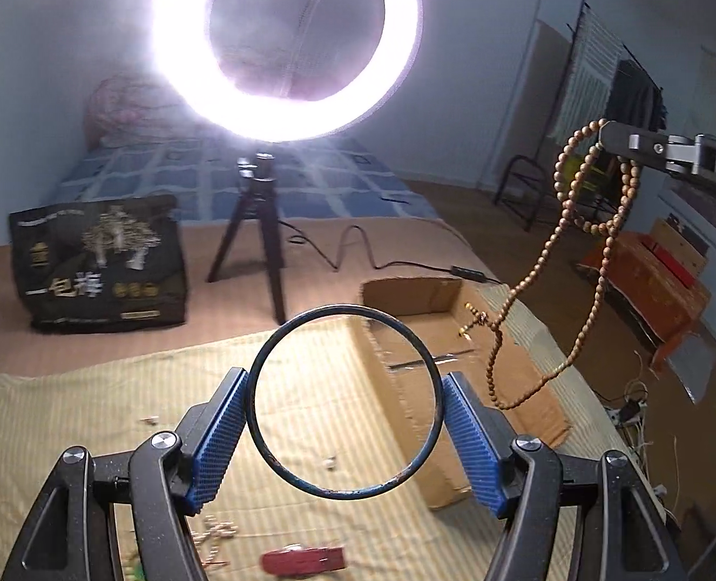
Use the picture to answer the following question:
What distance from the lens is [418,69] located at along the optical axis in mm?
1466

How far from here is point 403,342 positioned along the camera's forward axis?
40.3 cm

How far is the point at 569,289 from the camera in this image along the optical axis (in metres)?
1.34

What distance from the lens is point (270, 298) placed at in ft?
1.43

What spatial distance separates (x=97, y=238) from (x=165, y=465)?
344 millimetres

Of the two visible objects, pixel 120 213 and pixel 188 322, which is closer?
pixel 120 213

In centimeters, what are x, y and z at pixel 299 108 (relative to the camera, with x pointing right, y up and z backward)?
(-5.7, 18.4, -29.6)

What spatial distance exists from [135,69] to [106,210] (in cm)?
80.6

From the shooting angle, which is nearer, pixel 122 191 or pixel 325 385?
pixel 325 385

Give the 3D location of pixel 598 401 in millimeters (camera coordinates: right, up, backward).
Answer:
(382, -175, -404)

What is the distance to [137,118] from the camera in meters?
0.77

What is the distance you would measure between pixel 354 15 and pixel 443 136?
175.0cm

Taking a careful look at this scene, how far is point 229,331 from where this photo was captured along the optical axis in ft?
1.23

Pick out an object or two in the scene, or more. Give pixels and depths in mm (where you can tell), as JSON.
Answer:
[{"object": "bangle", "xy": [345, 403]}, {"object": "bead necklace", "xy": [580, 273]}, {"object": "striped cloth", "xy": [45, 435]}, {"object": "box", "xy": [470, 361], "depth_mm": 407}]

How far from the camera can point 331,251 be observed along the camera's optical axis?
0.55 metres

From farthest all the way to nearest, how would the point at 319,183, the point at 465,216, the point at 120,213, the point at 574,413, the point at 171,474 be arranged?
the point at 465,216
the point at 319,183
the point at 574,413
the point at 120,213
the point at 171,474

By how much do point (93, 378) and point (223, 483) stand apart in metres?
0.18

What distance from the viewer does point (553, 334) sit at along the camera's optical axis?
41.74 inches
